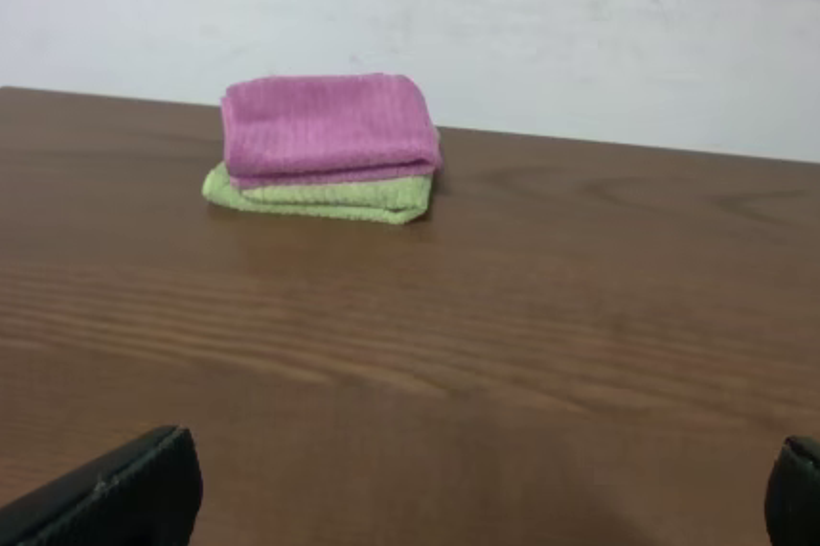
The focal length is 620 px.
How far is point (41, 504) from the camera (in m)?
0.067
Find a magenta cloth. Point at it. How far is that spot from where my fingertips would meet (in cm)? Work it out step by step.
Where the fingertips would meet: pixel (472, 464), depth ~ 9.5 cm
Magenta cloth: pixel (318, 129), depth ~ 46.7 cm
Forward = object depth - fingertip depth = 46.7 - 9.5 = 37.2 cm
Right of the fingertips ~ -11.9 cm
Down from the fingertips ~ -12.0 cm
Straight-line distance = sqrt(forward**2 + right**2 + down**2) = sqrt(37.2**2 + (-11.9)**2 + (-12.0)**2) = 40.9 cm
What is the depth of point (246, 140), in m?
0.450
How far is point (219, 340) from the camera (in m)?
0.349
